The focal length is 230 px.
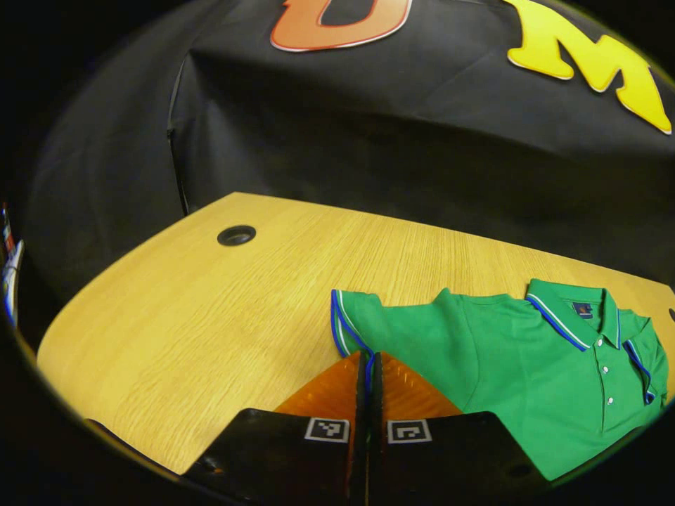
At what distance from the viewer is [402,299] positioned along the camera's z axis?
208mm

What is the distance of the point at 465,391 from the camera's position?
111 millimetres

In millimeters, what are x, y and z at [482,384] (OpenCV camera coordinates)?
(102, 113, 114)

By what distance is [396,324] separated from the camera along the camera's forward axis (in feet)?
0.566

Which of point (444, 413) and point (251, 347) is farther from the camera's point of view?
point (251, 347)

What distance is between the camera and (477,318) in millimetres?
169

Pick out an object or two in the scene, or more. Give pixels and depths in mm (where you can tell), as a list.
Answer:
- wooden table (207, 316)
- green polo shirt (530, 379): 102 mm

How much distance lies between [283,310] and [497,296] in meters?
0.218

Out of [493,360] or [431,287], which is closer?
[493,360]

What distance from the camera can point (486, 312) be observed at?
0.174 meters

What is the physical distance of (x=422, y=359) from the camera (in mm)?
141

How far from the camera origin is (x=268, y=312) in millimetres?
198

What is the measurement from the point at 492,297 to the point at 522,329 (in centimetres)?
5.2

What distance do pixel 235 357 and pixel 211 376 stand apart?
32mm

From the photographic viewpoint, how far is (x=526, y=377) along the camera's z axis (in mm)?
106

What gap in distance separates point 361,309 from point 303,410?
12.3cm

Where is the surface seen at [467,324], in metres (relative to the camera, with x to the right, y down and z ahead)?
(0.109, 0.070, 0.159)

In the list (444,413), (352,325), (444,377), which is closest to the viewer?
(444,413)
